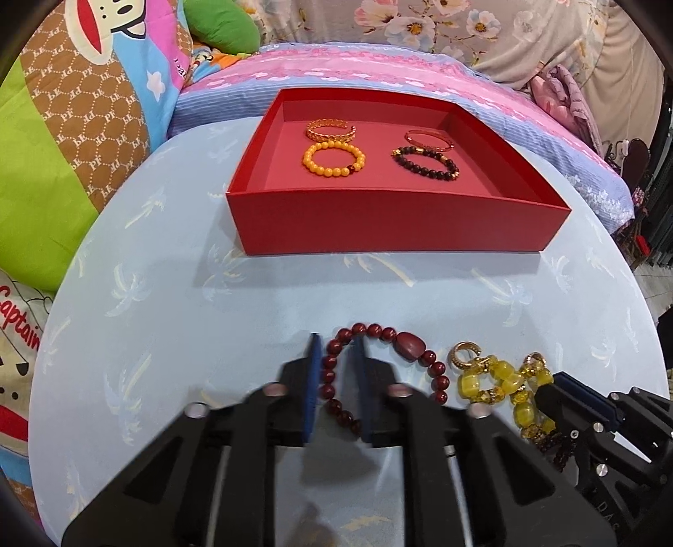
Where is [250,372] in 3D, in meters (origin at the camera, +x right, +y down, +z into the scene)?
(-0.043, 0.049, 0.117)

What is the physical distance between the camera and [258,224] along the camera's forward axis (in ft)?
0.45

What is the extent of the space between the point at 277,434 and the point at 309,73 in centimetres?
53.5

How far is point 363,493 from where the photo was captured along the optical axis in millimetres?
84

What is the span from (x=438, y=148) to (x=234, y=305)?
273mm

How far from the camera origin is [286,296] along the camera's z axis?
0.14m

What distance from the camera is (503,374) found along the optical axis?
4.34 inches

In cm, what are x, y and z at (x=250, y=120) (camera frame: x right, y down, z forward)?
(-12.4, -22.0, 31.0)

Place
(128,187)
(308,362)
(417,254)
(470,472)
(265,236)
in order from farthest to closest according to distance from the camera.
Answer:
(128,187)
(417,254)
(265,236)
(308,362)
(470,472)

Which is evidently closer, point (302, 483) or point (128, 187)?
point (302, 483)

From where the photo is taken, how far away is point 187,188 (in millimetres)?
206

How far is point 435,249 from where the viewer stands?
0.16 metres

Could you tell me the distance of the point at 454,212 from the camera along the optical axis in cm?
13.6

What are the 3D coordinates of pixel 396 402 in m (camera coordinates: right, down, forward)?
(0.019, 0.041, 0.073)

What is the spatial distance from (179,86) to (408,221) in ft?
1.60

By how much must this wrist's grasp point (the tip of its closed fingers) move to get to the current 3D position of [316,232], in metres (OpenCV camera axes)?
(-0.011, -0.058, 0.014)

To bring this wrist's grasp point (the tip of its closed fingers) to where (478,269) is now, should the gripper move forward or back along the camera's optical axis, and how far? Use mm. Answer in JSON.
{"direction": "forward", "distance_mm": 30}

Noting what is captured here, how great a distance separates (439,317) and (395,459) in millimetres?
82

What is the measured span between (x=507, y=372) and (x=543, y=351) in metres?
0.05

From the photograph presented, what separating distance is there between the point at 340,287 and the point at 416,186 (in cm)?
12.8

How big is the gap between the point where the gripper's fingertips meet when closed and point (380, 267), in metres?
0.06

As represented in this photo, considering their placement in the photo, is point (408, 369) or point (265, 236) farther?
point (265, 236)

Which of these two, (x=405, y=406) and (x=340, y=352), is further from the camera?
(x=340, y=352)

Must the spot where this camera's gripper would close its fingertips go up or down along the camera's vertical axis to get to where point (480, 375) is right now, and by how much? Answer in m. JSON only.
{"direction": "down", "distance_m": 0.021}

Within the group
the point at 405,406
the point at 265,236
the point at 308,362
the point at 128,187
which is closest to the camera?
the point at 405,406

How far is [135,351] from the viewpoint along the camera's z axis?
114 mm

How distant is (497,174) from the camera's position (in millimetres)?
222
